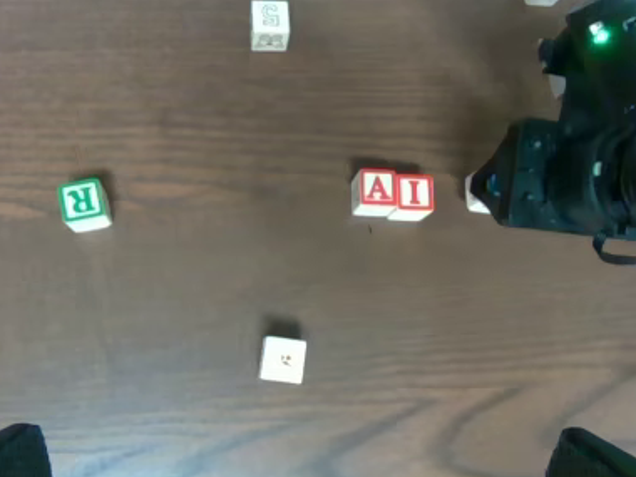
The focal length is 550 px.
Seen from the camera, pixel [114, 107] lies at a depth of 44 centimeters.
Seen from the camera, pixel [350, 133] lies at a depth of 47 centimeters.
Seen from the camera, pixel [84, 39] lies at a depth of 45 centimeters.
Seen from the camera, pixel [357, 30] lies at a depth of 50 centimeters.
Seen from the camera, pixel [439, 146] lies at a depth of 49 centimeters.
